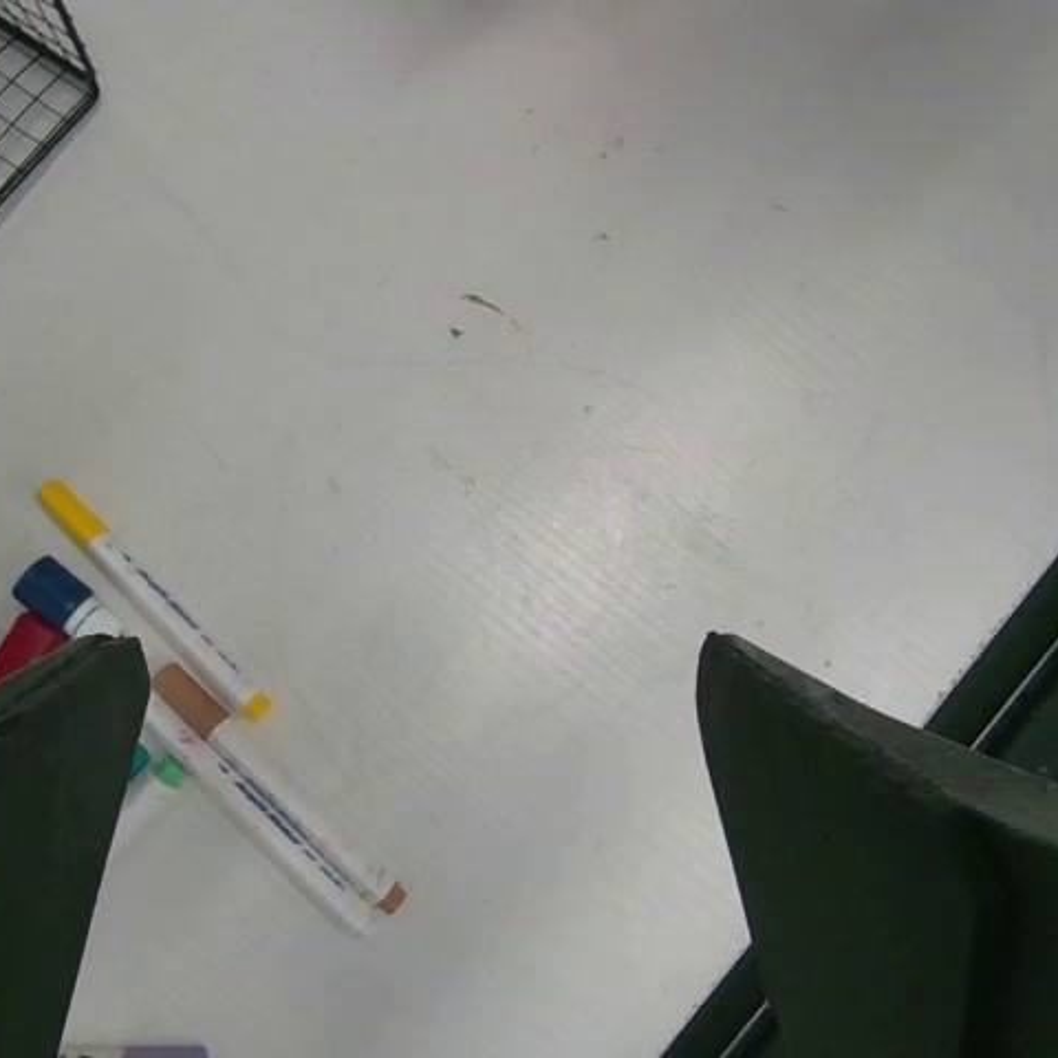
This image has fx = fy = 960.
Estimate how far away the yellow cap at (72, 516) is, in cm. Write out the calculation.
Real size ≈ 3.0 cm
Endpoints: (42, 486), (95, 539)
Size in the image = √((95 - 42)² + (539 - 486)²) = 75 px
Depth = focal length · real size / size in the image = 960 · 3.0 / 75 = 38.4 cm
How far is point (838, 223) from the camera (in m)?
0.39
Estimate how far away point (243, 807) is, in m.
0.35
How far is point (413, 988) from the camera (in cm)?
34.4
